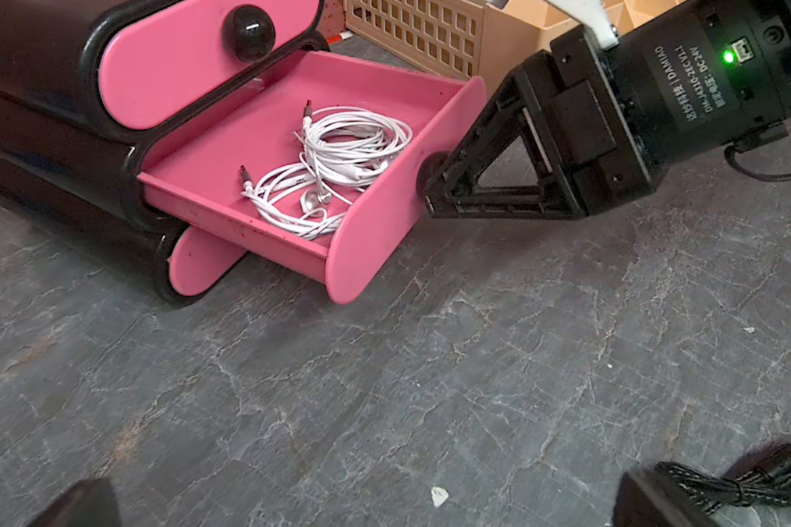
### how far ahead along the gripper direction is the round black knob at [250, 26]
24.9 cm

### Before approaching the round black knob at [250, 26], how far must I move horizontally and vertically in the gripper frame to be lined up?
6.7 cm to the left / 3.6 cm up

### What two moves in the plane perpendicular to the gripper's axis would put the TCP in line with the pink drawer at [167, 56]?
10.5 cm to the left / 2.7 cm up

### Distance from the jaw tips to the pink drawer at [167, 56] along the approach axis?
21.6 cm

